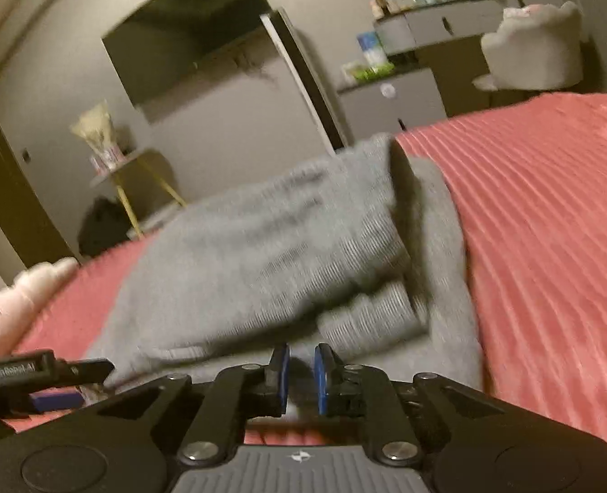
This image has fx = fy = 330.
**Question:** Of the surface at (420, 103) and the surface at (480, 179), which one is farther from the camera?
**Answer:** the surface at (420, 103)

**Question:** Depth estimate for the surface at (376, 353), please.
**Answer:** 16.0 cm

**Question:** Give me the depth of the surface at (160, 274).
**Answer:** 31.7 cm

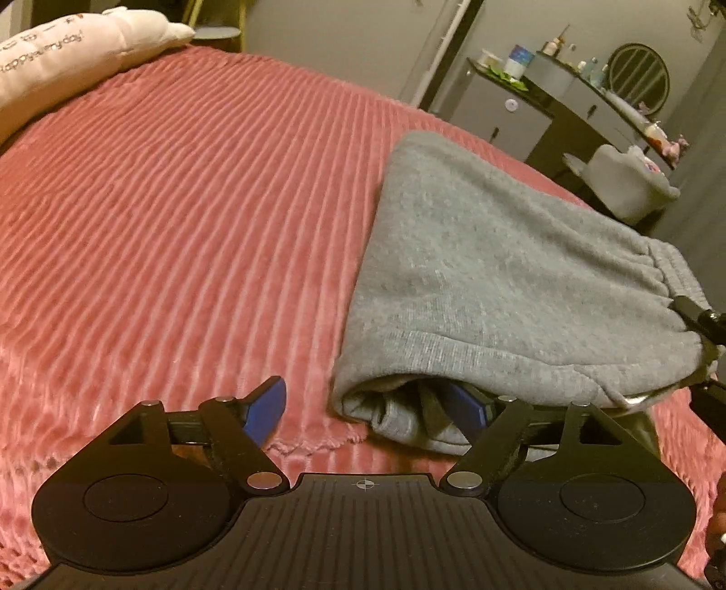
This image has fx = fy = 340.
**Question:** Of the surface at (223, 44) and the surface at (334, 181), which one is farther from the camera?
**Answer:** the surface at (223, 44)

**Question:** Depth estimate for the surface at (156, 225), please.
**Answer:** 22.1 cm

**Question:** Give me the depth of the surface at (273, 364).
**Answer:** 19.5 cm

